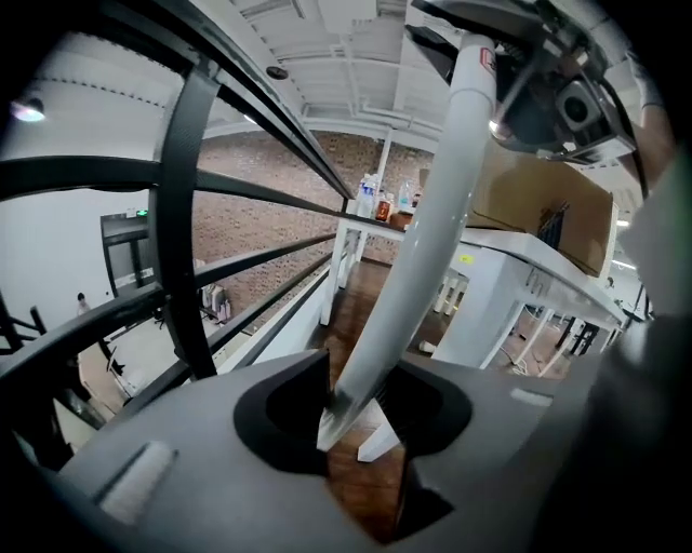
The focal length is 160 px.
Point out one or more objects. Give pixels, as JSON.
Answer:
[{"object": "long white pole", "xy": [417, 255]}]

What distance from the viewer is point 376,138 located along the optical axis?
8.186 ft

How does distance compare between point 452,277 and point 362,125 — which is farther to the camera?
point 362,125

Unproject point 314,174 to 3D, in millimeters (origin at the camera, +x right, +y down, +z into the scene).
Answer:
(-623, -1863, 2835)

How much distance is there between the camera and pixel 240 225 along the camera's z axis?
3309mm

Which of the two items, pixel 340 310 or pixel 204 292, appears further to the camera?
pixel 204 292

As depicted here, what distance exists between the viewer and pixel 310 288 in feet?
3.62

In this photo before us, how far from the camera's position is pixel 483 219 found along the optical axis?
0.543ft

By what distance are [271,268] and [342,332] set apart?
9.687 feet

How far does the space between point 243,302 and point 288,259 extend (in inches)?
75.15

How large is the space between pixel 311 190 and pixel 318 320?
2.67 metres

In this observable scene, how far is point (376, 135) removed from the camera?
2447mm

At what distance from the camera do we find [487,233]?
0.18 metres

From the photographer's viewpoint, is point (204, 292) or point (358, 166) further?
point (204, 292)

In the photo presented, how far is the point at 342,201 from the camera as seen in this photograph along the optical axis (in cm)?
291.3

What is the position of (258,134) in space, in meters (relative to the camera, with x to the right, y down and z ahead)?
(-1.934, -3.030, 2.709)

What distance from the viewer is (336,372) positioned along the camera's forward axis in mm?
765

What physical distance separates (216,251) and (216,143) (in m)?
2.86
